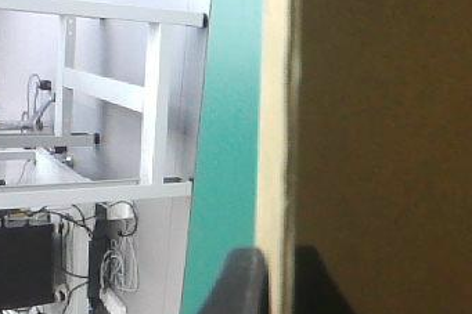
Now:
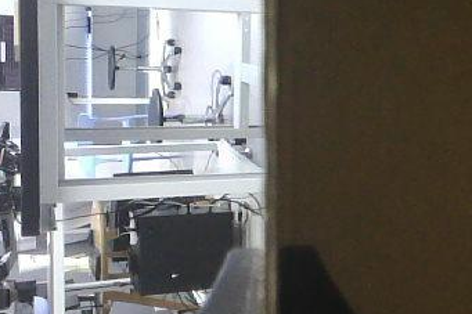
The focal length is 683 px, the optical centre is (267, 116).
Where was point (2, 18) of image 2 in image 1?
out of view
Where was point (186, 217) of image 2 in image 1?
[0, 232]
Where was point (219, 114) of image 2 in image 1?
[37, 120]
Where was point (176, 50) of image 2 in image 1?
out of view
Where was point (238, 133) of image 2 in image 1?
[60, 141]
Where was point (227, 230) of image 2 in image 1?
[48, 243]
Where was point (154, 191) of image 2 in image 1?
out of view
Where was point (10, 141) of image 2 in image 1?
out of view
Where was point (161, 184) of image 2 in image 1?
out of view
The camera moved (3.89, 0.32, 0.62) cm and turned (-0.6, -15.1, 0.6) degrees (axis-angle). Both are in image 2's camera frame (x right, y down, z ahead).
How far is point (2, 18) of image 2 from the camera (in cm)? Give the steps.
Match in image 1: out of view, so can't triangulate
Estimated depth ≈ 459.9 cm
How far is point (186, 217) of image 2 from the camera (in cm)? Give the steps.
Match in image 1: (0, 232)
Lens distortion: small
Without the rotation = (0, 232) rotated by (0.6, 15.1, -0.6) degrees = (194, 219)
Disparity in x = 194 − 186 = 8 px, too small to triangulate
Estimated depth ≈ 287.7 cm
